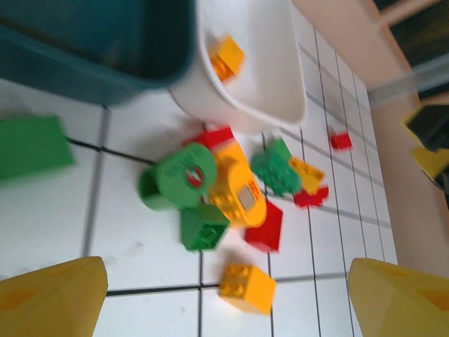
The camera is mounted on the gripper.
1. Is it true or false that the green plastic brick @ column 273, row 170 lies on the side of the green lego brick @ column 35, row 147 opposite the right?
false
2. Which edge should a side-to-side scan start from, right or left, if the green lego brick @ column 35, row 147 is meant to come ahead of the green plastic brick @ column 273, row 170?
left
